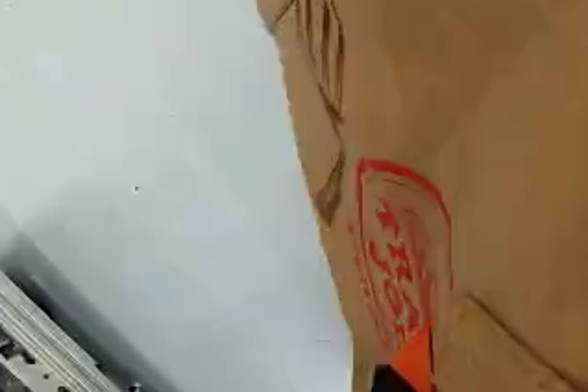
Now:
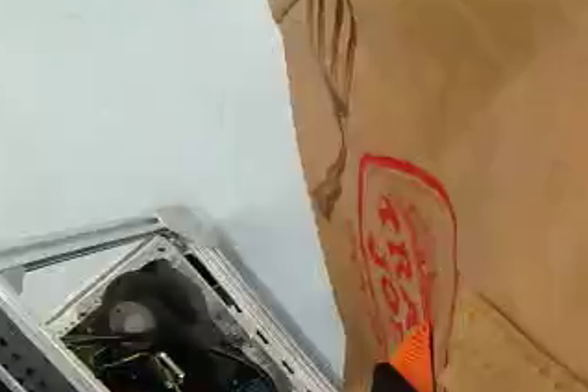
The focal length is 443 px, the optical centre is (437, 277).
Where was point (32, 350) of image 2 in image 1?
out of view
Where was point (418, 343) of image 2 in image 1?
moved
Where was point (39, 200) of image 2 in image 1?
out of view
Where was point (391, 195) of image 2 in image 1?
moved
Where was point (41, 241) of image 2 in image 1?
out of view
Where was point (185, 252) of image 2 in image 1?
out of view
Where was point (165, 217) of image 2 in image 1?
out of view
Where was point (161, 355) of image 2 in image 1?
out of view
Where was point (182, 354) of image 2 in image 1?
out of view
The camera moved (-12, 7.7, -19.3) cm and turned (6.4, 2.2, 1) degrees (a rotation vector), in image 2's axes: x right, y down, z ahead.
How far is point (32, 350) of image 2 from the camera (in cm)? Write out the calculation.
In image 1: out of view, so can't triangulate
Depth ~ 29.2 cm
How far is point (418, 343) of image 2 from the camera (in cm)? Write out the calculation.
In image 1: it moved, so can't triangulate
Depth ~ 12.7 cm
